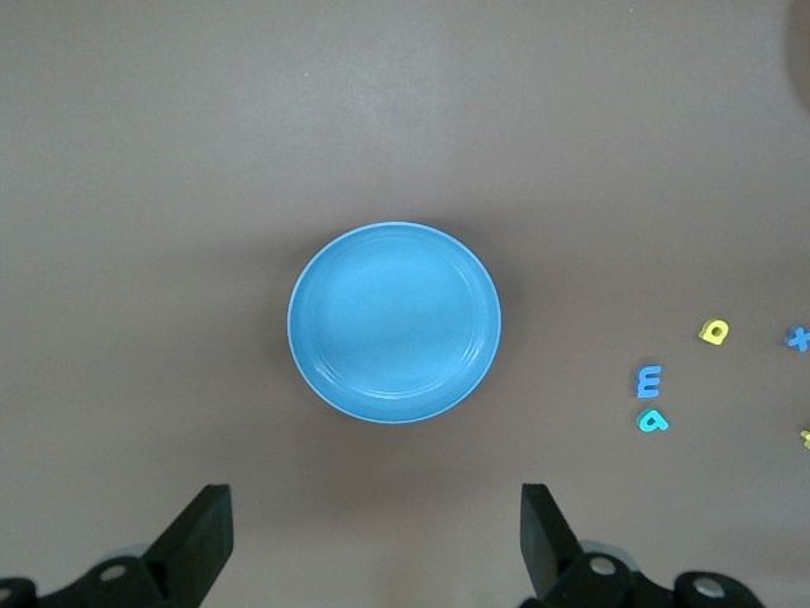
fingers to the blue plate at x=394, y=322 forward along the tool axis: 313 millimeters
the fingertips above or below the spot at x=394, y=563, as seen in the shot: above
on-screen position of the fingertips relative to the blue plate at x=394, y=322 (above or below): below
